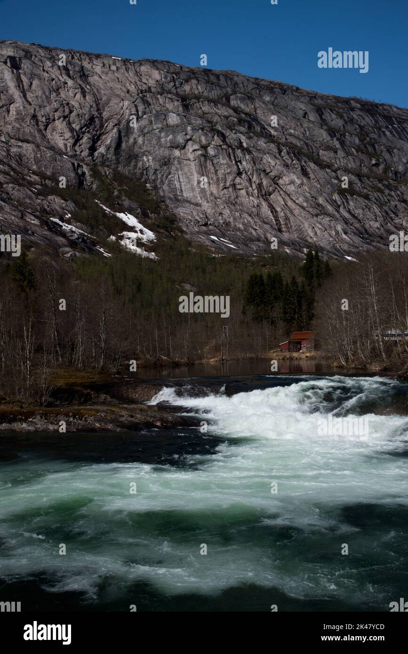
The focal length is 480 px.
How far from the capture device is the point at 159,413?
29828 millimetres

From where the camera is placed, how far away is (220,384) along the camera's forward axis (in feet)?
126

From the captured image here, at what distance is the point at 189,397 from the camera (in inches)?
1449

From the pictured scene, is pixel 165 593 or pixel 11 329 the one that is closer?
pixel 165 593

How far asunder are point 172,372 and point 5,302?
2410 cm

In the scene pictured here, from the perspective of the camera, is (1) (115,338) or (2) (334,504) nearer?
(2) (334,504)

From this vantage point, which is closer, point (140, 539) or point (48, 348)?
point (140, 539)

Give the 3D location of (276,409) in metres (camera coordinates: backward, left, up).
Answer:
(-31.17, -4.75, -5.35)

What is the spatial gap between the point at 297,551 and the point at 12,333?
40285 millimetres

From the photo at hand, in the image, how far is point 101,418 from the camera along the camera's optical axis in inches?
1105

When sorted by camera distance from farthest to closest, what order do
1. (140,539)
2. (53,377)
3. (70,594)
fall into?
(53,377)
(140,539)
(70,594)

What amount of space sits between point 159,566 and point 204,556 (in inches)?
49.1

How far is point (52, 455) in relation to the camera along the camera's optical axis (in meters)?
22.1

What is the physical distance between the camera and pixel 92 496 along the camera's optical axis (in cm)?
1691

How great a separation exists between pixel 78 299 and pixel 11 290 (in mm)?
10317

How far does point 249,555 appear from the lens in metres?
12.4

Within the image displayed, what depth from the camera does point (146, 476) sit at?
1902cm

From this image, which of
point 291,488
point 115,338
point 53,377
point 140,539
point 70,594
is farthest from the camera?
point 115,338

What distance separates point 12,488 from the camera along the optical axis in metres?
17.6

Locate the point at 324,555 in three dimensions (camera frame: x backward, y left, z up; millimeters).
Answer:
(-12367, -3100, -5913)

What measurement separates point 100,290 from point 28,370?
138 feet

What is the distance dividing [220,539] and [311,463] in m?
8.55

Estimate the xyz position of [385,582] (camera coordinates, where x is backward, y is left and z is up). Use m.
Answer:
(-10.98, -4.16, -5.86)
